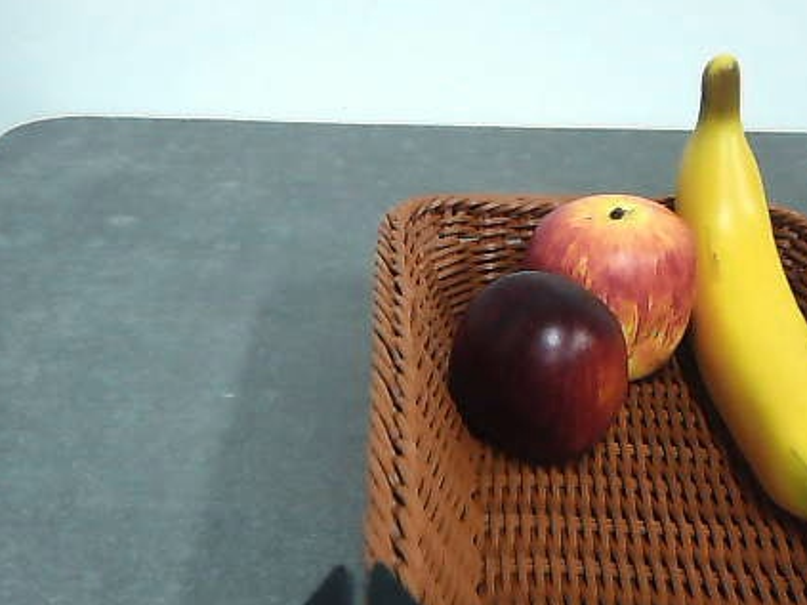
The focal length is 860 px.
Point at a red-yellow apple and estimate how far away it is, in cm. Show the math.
Pixel: (619, 268)
Endpoints: (570, 203), (684, 329)
Apparent size = sqrt((684 - 570)**2 + (329 - 203)**2) = 170 px
Physical size ~ 6.8 cm
Distance = focal length * physical size / apparent size = 860 * 6.8 / 170 = 34.4 cm
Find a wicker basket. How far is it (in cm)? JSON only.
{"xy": [462, 575], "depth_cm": 25.8}
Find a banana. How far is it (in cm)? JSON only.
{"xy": [767, 333], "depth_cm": 32.3}
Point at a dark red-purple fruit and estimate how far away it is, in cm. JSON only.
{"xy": [538, 363], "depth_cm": 29.3}
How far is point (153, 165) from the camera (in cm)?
62.2
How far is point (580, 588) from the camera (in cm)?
27.0
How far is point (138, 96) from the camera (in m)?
0.689
